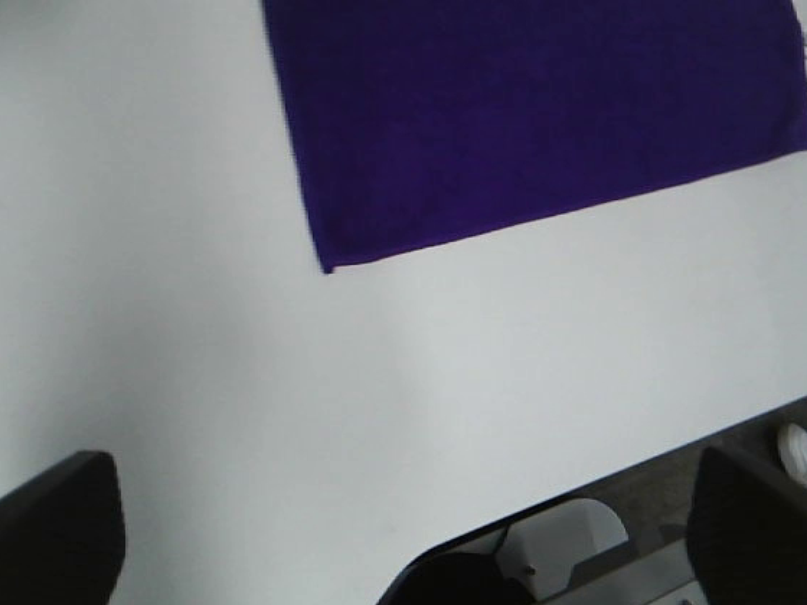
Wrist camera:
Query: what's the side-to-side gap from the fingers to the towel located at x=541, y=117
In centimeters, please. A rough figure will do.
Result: Right: 7 centimeters.
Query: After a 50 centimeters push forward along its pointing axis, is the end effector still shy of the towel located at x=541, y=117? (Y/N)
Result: N.
